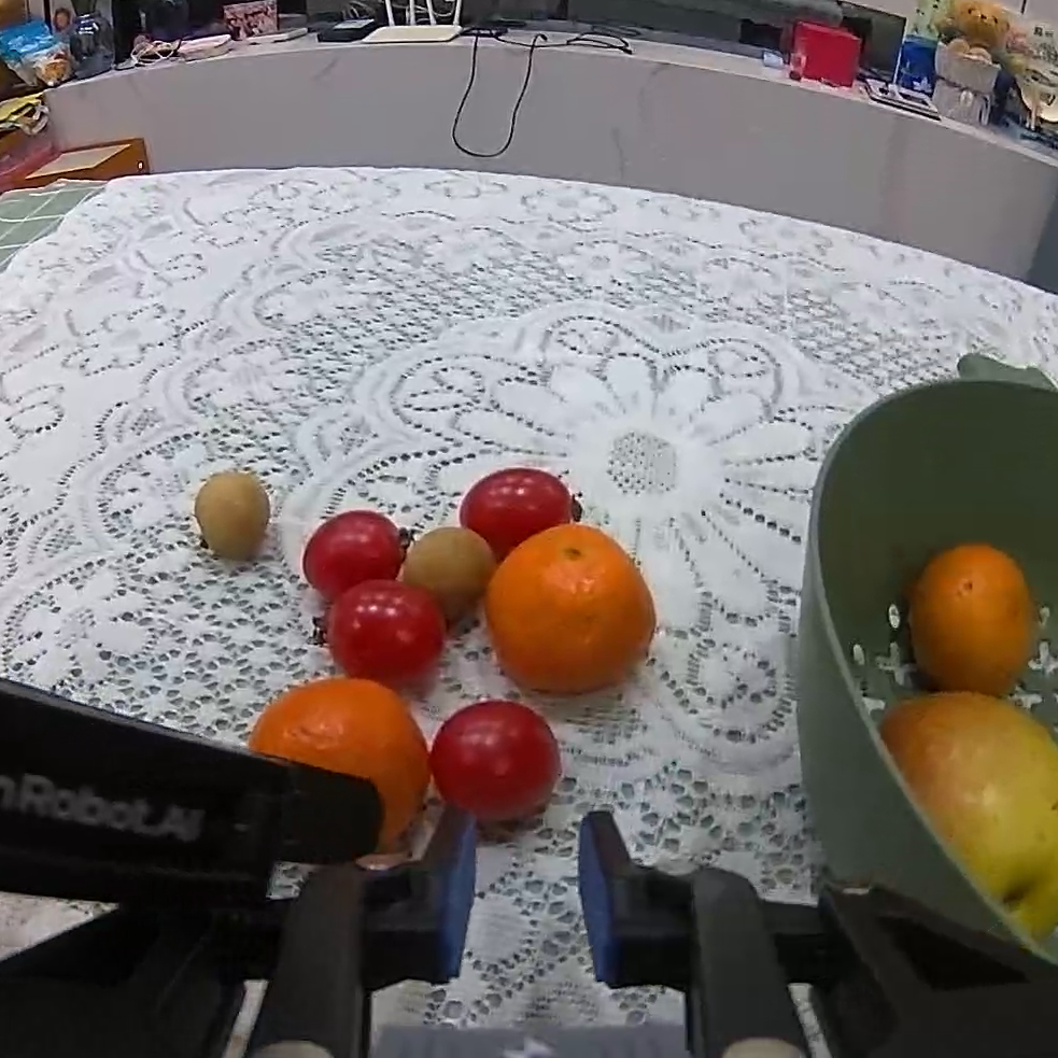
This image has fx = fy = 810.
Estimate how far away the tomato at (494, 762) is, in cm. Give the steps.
Physical size ≈ 3.1 cm
Edges: (494, 700), (494, 827)
Apparent size = 827 − 700 = 127 px
Depth = focal length × physical size ÷ apparent size = 810 × 3.1 ÷ 127 = 19.8 cm
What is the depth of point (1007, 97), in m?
1.229
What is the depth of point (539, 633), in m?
0.207
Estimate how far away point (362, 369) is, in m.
0.328
